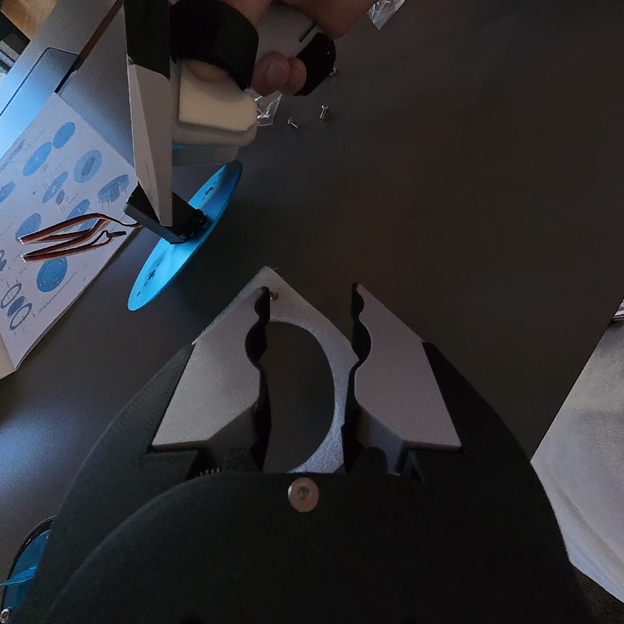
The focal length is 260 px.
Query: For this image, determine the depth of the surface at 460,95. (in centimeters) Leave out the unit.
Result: 17.4
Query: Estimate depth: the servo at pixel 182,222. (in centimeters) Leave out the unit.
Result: 14.9
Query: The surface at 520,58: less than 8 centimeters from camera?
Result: Nope
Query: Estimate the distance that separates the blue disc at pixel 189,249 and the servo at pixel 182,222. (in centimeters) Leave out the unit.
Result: 2.1
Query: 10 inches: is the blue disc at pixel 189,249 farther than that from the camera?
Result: Nope
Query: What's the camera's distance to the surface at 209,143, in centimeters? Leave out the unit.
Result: 13.8
